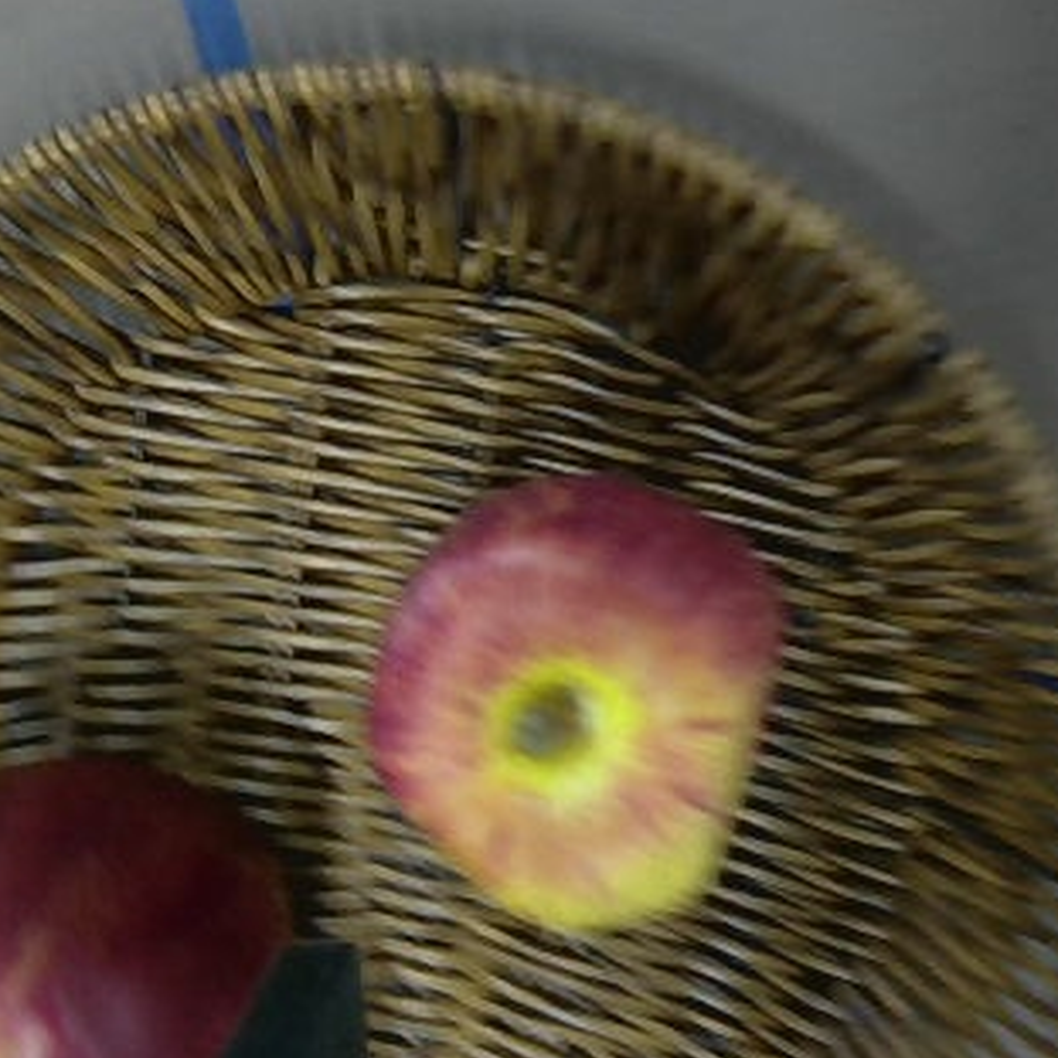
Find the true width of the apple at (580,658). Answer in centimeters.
6.4 cm

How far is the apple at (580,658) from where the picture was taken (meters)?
0.253 m

